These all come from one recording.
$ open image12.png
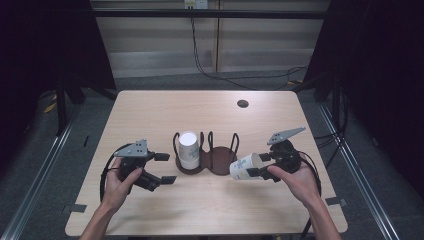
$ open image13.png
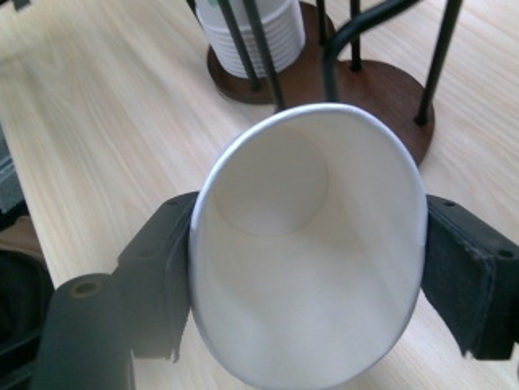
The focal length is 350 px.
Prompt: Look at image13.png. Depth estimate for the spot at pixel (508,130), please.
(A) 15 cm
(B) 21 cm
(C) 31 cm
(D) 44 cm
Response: (B)

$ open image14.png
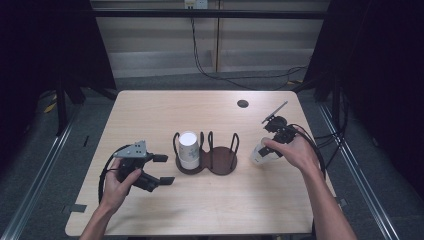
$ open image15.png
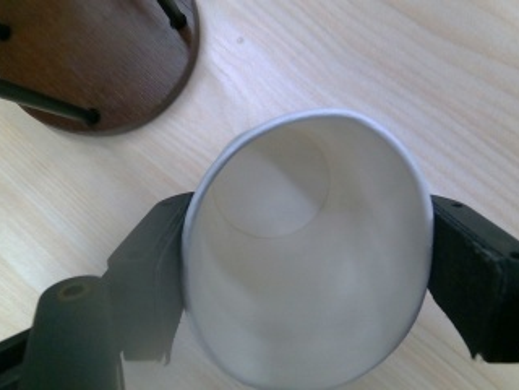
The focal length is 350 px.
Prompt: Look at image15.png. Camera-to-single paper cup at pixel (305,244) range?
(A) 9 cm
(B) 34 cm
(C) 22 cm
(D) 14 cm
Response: (D)

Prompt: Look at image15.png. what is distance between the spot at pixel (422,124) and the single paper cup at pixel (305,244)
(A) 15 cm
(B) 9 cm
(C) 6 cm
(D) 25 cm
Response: (B)

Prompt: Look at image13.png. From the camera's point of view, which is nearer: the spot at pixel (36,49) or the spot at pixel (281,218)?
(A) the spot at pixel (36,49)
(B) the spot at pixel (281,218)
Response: (B)

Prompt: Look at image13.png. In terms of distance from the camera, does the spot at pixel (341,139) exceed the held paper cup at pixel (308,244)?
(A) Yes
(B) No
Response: (B)

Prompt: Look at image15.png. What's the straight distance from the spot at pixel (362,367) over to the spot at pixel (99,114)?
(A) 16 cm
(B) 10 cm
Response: (A)

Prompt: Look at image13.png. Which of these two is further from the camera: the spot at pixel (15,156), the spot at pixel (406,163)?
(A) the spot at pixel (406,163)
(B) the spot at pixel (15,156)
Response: (B)

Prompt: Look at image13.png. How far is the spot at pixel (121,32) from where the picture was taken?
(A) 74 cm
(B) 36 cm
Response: (B)

